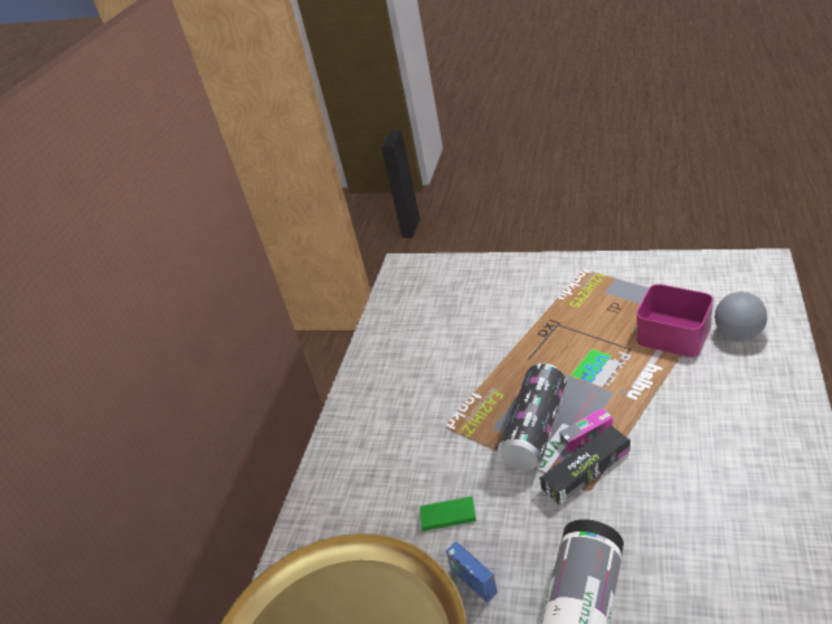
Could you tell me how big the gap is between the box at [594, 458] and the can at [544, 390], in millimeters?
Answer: ~15 mm.
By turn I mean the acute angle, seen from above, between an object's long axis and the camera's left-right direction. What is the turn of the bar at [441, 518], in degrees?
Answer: ~4 deg.
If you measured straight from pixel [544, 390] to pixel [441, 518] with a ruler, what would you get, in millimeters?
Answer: ~193 mm.
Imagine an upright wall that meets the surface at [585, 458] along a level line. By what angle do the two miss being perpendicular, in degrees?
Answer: ~0 deg.
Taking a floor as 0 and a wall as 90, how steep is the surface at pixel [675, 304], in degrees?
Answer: ~90 deg.
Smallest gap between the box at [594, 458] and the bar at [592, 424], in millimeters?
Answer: ~11 mm.
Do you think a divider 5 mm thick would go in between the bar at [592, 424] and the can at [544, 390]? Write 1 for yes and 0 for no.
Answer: 1
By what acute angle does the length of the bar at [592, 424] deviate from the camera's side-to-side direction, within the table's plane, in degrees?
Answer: ~26 deg.
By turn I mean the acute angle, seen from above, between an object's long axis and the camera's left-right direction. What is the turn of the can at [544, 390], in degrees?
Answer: ~68 deg.
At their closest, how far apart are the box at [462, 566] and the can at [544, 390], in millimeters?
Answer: ~125 mm.
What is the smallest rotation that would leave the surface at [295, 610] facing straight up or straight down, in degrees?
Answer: ~0 deg.
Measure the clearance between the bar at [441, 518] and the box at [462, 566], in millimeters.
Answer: ~45 mm.
